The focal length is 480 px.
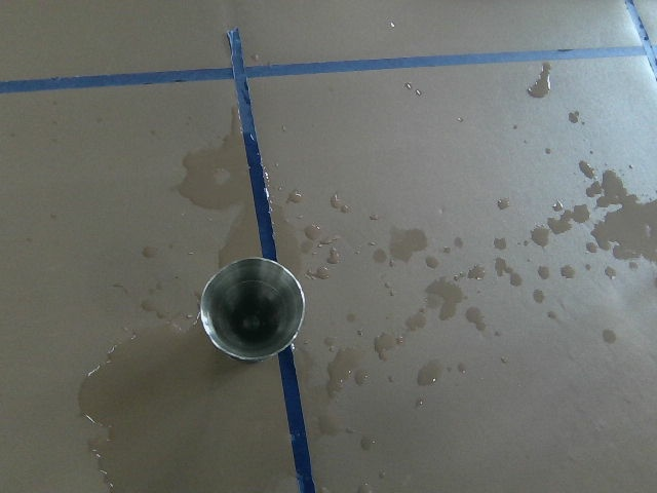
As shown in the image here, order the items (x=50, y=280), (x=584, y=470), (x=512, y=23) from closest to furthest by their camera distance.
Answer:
(x=50, y=280) < (x=584, y=470) < (x=512, y=23)

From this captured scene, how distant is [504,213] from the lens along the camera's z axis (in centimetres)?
39.0

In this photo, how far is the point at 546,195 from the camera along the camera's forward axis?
0.402 metres

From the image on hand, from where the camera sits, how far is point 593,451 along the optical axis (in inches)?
13.81

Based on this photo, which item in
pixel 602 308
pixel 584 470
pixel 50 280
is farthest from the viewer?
pixel 602 308

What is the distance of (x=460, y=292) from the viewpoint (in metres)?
0.365

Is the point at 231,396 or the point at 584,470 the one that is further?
the point at 584,470

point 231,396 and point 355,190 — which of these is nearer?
point 231,396

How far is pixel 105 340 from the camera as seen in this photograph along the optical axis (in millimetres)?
313

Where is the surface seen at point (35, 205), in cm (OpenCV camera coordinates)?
(-20.2, -3.0, 32.7)

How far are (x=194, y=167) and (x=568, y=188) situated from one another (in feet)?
1.013

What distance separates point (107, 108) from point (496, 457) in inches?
14.94

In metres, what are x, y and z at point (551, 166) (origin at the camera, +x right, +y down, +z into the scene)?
(0.191, -0.071, 0.410)

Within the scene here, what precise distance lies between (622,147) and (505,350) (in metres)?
0.225

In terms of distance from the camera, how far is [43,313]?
1.018 ft

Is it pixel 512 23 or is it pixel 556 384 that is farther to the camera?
pixel 512 23

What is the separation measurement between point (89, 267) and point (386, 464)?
0.241 metres

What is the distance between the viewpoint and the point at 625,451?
1.165 feet

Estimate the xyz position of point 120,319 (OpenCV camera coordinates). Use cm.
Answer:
(-13.9, 4.7, 31.8)

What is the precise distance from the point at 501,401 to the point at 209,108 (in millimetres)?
310

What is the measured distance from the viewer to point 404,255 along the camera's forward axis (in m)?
0.365

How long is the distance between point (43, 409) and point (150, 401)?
0.064m

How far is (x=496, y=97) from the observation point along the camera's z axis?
42.0 cm
